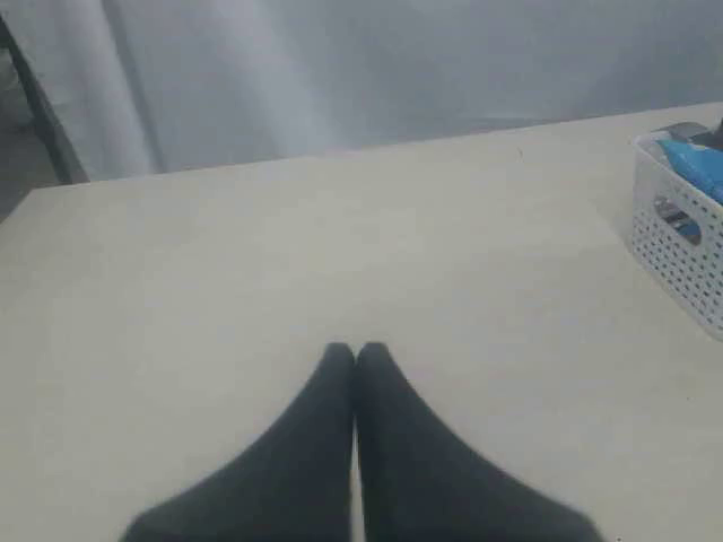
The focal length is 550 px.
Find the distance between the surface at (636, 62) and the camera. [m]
~0.758 m
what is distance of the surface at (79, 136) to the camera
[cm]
~70.3 cm
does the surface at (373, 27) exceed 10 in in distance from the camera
yes
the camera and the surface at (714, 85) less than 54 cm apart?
no
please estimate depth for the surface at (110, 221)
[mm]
~602 mm
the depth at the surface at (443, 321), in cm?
~41.4 cm
